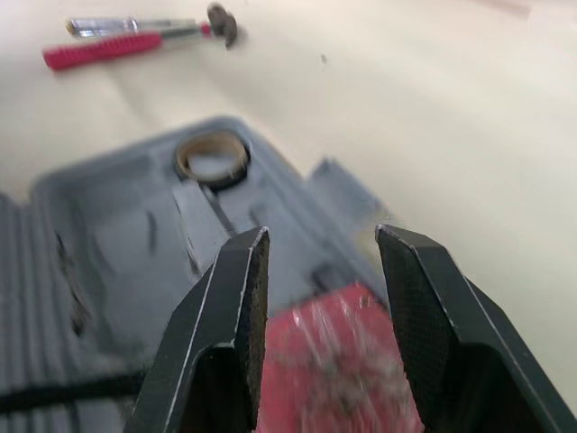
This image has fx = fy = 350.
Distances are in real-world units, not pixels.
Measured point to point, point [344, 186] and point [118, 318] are 13.6 centimeters apart.
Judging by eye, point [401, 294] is 8.4 centimeters from the camera.
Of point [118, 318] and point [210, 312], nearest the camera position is point [210, 312].
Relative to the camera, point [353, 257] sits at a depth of 17.0 centimeters.
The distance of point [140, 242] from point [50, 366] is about 6.7 centimeters.
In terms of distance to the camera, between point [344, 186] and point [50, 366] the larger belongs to point [344, 186].
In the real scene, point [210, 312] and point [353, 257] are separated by 11.5 centimeters, point to point.
